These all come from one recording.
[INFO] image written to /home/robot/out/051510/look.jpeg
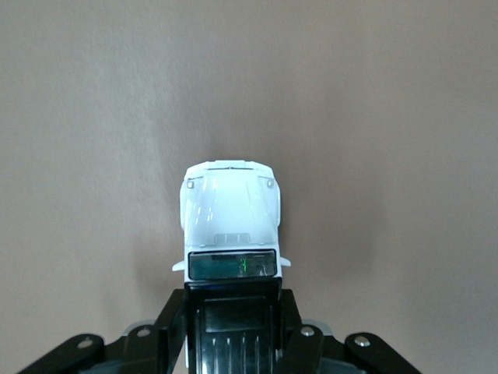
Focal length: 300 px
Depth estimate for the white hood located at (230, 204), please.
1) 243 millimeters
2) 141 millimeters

2

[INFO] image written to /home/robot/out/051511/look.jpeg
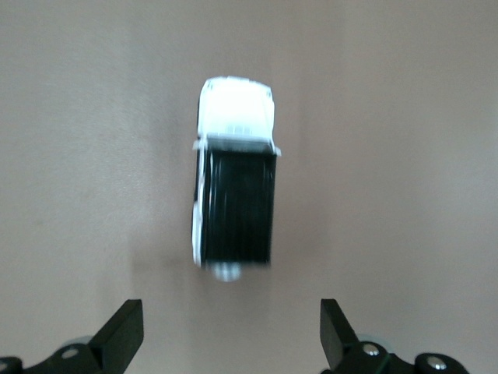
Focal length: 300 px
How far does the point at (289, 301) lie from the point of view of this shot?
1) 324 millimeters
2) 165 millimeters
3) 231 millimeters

3

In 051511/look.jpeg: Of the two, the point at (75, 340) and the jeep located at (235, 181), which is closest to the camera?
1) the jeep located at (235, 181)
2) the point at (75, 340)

1

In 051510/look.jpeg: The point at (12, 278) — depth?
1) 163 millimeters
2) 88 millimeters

1

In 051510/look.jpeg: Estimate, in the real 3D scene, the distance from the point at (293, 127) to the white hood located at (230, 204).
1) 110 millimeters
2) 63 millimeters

2

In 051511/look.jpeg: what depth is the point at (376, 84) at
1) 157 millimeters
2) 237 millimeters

2

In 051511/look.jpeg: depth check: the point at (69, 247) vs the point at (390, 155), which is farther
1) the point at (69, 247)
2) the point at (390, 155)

2

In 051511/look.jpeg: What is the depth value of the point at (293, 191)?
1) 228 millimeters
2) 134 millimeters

1

